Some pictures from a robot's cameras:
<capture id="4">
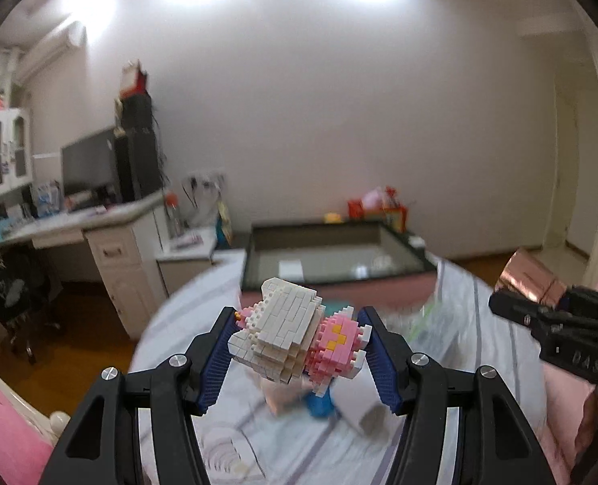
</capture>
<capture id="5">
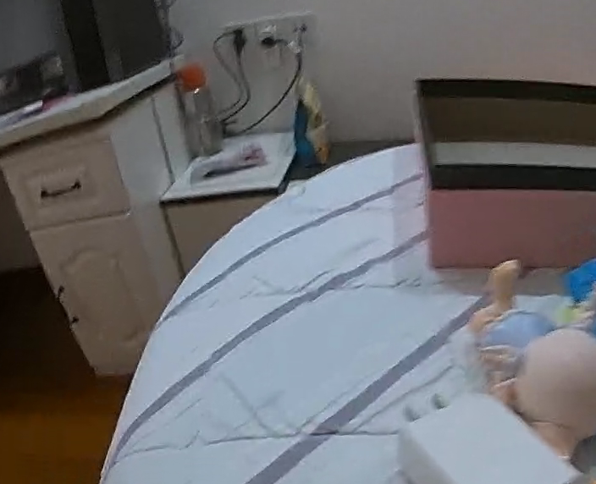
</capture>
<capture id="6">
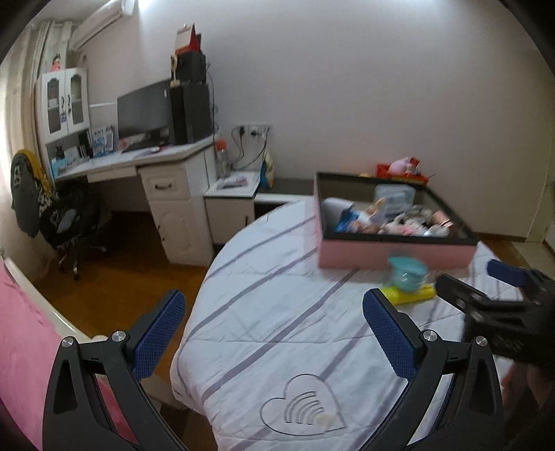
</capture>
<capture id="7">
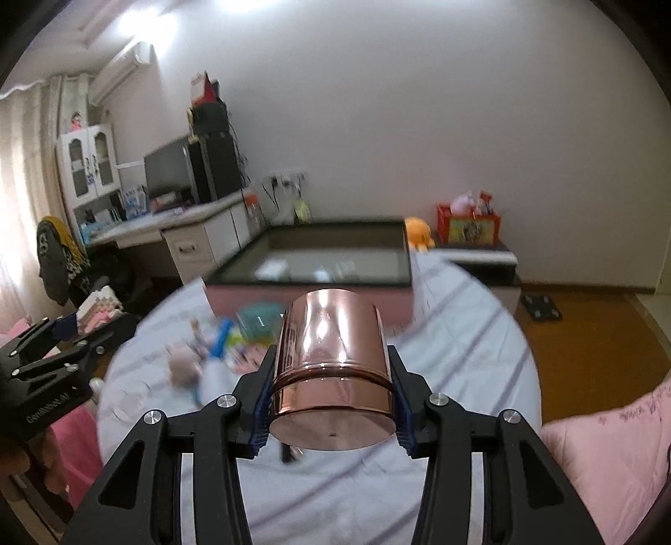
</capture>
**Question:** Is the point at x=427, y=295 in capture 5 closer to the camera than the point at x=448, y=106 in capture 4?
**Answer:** yes

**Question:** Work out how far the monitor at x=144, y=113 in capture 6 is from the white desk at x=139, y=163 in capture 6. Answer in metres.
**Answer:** 0.530 m

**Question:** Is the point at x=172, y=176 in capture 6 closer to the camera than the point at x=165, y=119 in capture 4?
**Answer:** yes

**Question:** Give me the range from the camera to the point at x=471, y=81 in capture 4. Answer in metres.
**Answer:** 1.277 m

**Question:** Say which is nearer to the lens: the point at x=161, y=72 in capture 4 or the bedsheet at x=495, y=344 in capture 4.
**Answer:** the bedsheet at x=495, y=344 in capture 4

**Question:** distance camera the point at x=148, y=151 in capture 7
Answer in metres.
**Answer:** 1.470 m

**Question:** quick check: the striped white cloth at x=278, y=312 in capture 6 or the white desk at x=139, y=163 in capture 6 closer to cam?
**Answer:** the striped white cloth

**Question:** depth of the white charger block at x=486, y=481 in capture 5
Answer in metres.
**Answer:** 0.134 m

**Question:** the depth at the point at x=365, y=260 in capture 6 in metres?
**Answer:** 0.268 m

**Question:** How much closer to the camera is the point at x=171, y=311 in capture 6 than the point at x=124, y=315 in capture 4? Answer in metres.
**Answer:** 0.973 m

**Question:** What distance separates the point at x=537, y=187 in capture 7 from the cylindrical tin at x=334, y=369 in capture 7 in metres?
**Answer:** 1.706 m

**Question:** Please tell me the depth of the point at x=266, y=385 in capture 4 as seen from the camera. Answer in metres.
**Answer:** 0.192 m

